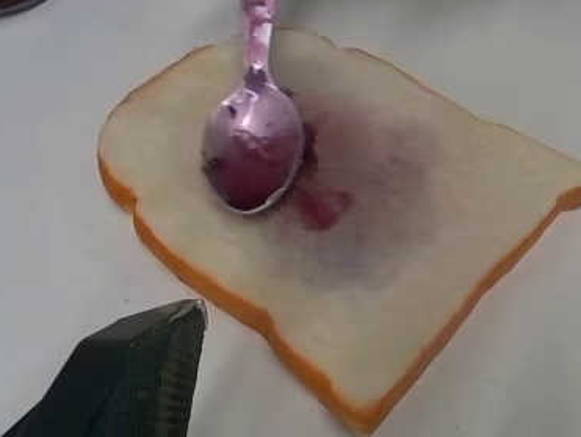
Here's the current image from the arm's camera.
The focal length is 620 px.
Looking through the camera, the bread slice at (337, 224) is about seventeen centimetres away.
The bread slice at (337, 224) and the spot at (517, 397) are seven centimetres apart.
The spot at (135, 298) appears at a camera distance of eighteen centimetres.
The depth at the spot at (306, 157) is nineteen centimetres.
The distance from the camera to the spot at (548, 321) exceeds that to the spot at (44, 433) by ten centimetres.
The straight-line distance between the spot at (548, 321) and the spot at (406, 436) is five centimetres.
